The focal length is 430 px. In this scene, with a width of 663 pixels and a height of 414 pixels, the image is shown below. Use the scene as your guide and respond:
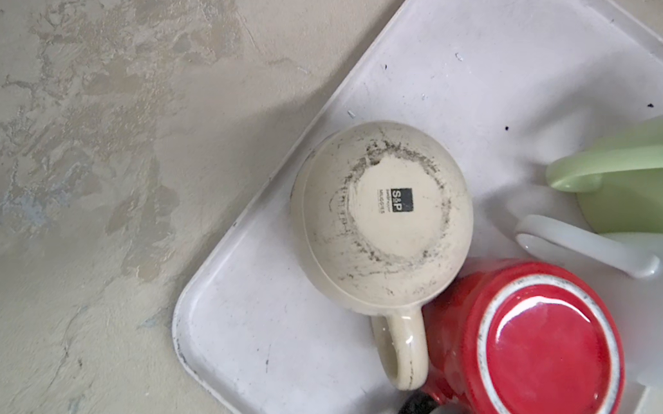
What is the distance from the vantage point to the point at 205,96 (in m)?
0.297

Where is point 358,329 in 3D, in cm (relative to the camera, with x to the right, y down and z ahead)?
(1.6, 7.1, 28.7)

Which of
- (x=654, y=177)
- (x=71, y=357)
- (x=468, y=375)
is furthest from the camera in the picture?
(x=71, y=357)

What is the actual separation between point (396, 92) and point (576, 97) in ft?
0.457

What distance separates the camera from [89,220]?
0.280m

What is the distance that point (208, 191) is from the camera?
11.41 inches

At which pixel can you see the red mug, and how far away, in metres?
(546,353), 0.212 metres

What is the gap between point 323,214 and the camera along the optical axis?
0.689 feet

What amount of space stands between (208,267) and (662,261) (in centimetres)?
24.6

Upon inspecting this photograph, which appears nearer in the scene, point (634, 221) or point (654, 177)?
point (654, 177)

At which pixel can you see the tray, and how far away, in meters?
(500, 40), 0.323 meters

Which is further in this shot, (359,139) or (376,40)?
(376,40)

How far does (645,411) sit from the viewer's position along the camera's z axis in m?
0.304

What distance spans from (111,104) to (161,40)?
5.6 cm

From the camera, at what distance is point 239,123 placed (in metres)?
0.297

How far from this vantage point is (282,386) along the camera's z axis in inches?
10.94

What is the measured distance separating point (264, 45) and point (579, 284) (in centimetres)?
24.1

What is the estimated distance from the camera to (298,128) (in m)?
0.301

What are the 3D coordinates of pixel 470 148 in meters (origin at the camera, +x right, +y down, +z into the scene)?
(0.099, -0.041, 0.311)
